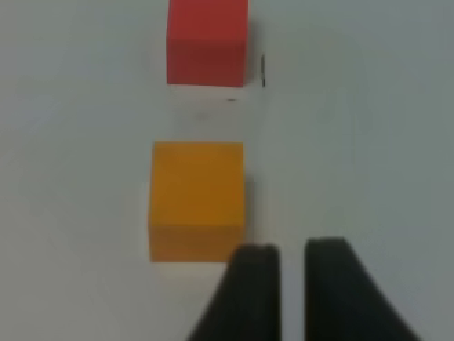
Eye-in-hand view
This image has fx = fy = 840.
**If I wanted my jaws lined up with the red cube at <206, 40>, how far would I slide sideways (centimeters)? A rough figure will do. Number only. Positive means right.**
-2

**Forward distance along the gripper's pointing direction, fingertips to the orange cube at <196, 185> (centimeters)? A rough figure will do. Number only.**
21

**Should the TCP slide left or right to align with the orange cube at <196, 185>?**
left

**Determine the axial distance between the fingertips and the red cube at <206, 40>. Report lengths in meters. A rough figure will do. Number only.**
0.28

